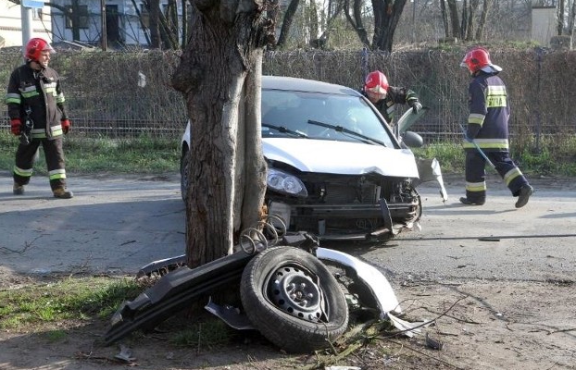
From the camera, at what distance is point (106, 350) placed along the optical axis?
488 cm

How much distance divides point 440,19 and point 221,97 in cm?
4188

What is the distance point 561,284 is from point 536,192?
506cm

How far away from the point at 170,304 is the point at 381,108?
624 cm

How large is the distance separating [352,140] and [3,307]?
411 centimetres

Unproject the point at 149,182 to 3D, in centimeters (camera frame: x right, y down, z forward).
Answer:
(-207, -3, 1232)

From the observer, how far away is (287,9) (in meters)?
24.6

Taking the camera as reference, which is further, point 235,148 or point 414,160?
point 414,160

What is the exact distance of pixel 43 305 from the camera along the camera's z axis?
570 centimetres

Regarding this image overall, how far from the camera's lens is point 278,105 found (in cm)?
882

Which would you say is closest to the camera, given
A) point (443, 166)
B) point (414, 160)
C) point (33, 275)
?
point (33, 275)

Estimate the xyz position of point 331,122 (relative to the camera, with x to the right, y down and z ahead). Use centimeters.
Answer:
(47, -67, 879)

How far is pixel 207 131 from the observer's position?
533cm

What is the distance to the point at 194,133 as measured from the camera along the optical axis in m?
5.41

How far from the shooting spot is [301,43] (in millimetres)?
24726

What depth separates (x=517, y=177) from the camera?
10.3 m

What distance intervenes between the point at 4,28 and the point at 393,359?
3692 centimetres

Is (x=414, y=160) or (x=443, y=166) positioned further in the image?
(x=443, y=166)

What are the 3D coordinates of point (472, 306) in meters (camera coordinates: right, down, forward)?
(1.36, 0.90, 6.08)

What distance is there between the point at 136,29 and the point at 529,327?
144 ft

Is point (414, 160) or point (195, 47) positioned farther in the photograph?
point (414, 160)

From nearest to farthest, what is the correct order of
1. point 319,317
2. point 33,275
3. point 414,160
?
point 319,317
point 33,275
point 414,160

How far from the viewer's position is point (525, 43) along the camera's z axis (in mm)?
28783
